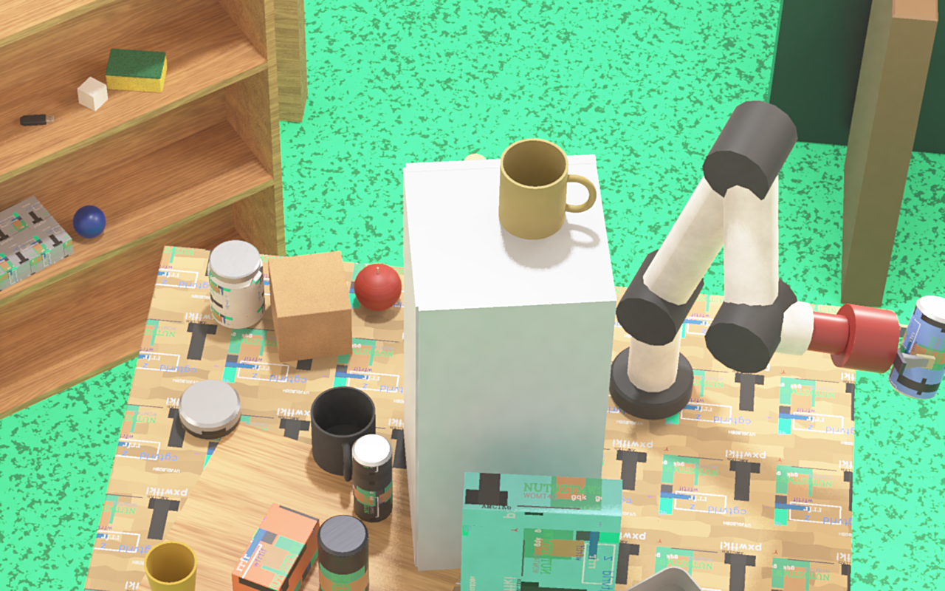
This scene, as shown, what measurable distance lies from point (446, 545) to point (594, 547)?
28.5cm

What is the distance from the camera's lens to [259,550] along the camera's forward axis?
3.672m

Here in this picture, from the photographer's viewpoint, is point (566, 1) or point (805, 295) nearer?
point (805, 295)

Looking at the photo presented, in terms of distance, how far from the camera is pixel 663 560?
3763 mm

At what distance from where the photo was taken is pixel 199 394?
388.6 centimetres

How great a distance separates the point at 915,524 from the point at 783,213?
730 mm

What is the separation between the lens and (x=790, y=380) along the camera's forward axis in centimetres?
396.6

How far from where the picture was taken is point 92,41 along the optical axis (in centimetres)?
465.6

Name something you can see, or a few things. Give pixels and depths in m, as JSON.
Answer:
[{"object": "jar", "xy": [236, 284], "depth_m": 3.936}, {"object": "can", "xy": [210, 409], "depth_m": 3.870}]

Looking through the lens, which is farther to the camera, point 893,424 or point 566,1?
point 566,1

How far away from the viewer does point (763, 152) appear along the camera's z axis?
3.474 meters

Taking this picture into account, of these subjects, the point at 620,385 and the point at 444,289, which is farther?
the point at 620,385

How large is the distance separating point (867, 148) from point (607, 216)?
2.008 ft

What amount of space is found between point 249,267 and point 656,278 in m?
0.593

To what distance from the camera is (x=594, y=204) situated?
3452 mm

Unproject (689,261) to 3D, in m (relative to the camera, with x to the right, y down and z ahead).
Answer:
(0.282, -0.044, 3.672)

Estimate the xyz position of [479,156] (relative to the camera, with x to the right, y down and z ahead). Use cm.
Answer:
(1.0, -18.8, 382.3)

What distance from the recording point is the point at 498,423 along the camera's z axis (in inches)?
138.39
